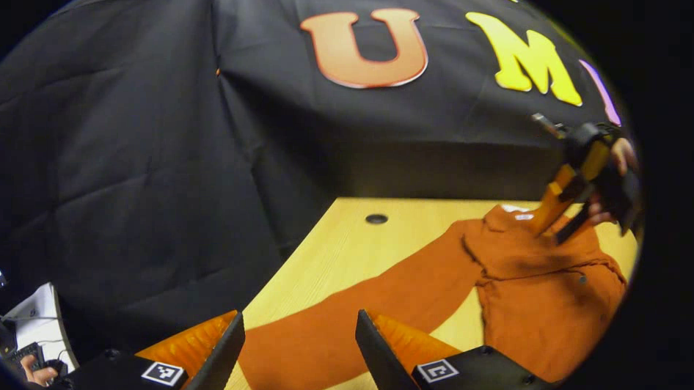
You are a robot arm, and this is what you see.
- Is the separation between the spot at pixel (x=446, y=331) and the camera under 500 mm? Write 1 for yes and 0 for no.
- 1
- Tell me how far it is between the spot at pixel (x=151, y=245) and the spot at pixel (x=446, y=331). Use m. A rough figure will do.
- Just about 0.64 m.
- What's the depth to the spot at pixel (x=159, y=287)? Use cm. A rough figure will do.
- Around 43 cm.
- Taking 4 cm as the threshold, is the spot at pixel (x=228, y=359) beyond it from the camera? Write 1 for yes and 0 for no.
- 1
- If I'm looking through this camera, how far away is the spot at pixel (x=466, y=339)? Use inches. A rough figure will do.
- About 8 in from the camera.
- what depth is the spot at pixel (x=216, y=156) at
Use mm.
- I'd say 541 mm.
